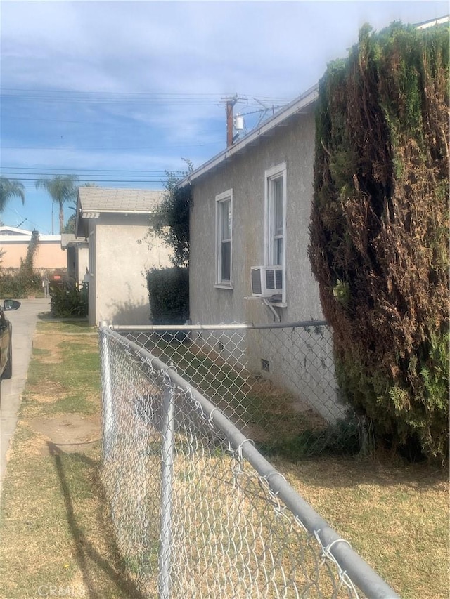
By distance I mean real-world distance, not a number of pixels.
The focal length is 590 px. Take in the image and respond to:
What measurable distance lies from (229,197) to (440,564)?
733 cm

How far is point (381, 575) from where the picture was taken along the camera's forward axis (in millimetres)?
3143

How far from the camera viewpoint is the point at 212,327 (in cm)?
506

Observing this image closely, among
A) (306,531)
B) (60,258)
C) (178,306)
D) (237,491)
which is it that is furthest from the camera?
(60,258)

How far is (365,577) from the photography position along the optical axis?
3.67 ft

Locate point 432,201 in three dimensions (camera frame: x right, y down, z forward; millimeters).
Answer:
(1278, -601, 3607)

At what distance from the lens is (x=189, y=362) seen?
9484 mm

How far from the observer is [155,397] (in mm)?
3531

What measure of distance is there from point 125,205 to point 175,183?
147 inches

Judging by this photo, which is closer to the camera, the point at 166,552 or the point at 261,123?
the point at 166,552

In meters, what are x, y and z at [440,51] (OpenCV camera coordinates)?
(1.31, -1.51, 3.58)

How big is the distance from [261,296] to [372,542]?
4429mm

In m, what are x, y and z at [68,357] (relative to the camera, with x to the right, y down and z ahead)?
(-3.01, 1.11, 11.27)

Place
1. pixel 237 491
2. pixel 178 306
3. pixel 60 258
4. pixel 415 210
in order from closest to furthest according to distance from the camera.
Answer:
1. pixel 237 491
2. pixel 415 210
3. pixel 178 306
4. pixel 60 258

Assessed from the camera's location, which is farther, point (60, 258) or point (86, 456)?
point (60, 258)

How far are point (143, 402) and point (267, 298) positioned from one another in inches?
174

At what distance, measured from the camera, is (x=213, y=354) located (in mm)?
10641

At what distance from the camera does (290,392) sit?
7254mm

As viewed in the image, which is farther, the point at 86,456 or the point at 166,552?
the point at 86,456

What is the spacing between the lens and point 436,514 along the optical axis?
3.86 metres

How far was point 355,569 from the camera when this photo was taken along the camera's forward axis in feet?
3.78

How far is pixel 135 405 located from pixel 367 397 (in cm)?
161

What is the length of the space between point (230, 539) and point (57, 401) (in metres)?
5.88
